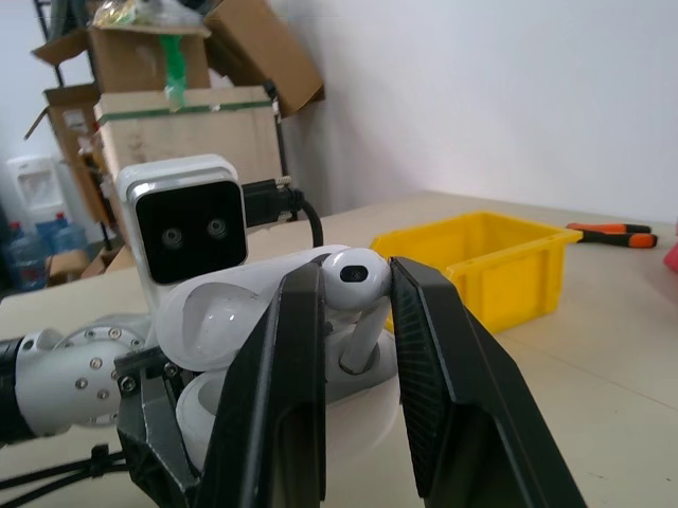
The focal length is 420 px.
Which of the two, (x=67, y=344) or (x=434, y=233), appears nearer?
(x=67, y=344)

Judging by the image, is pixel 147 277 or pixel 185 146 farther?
pixel 185 146

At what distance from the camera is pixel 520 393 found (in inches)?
2.39

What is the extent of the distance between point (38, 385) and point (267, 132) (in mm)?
942

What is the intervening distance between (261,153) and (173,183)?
947 mm

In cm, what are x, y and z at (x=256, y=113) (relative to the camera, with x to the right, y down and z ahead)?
(-18.6, -34.3, 103.9)

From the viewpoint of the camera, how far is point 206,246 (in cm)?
17.2

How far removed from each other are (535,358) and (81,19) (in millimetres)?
1244

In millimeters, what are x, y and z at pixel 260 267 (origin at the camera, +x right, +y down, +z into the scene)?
(-22, 5, 127)

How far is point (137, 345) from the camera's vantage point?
21.6cm

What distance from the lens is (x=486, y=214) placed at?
1.611 feet

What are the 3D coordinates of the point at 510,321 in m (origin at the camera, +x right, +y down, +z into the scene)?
(0.167, 0.066, 0.386)

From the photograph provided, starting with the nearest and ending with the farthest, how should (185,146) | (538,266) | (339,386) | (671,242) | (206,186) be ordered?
(339,386) → (206,186) → (538,266) → (671,242) → (185,146)

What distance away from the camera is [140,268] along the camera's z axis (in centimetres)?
16.9

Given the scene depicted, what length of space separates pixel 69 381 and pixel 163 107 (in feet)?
2.790

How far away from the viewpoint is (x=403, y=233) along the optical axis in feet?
1.458

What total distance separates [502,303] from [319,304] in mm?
339

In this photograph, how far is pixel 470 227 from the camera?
1.598 feet

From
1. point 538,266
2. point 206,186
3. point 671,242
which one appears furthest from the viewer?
point 671,242

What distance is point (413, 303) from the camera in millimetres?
76

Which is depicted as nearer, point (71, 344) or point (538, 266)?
point (71, 344)

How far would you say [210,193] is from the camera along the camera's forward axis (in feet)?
0.552
